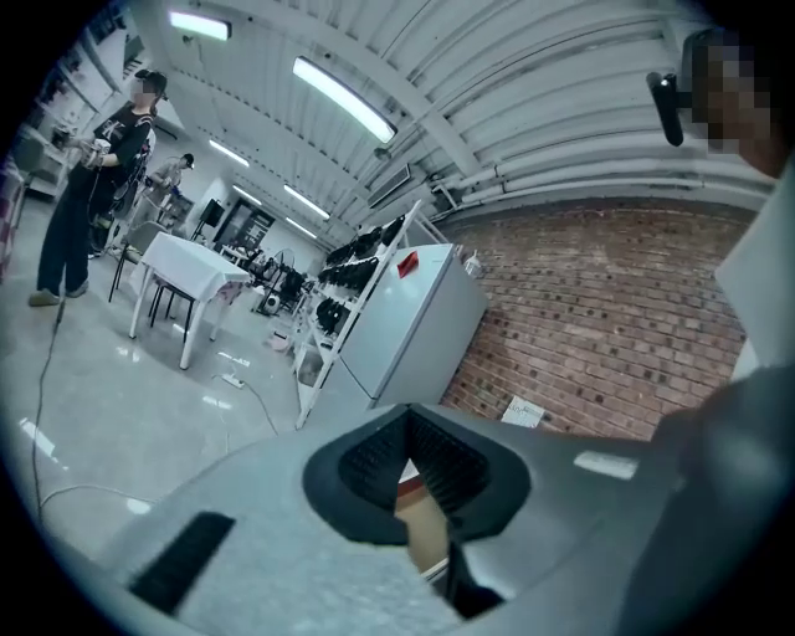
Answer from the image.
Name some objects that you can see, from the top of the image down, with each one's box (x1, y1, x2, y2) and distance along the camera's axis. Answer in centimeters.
- white refrigerator: [307, 245, 487, 425], 88.4 cm
- red object: [398, 251, 419, 278], 104.6 cm
- white paper sign: [502, 396, 544, 429], 78.5 cm

